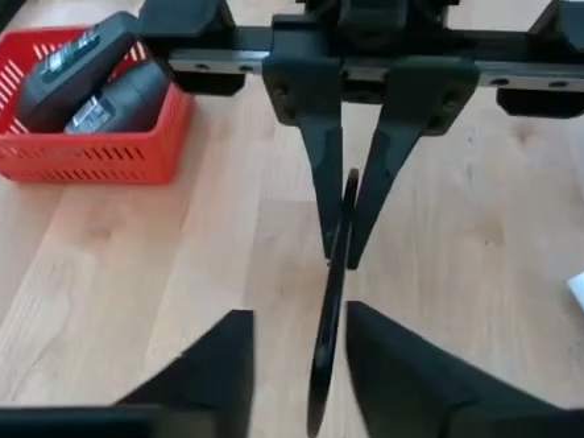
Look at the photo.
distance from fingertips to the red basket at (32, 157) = 9.3 inches.
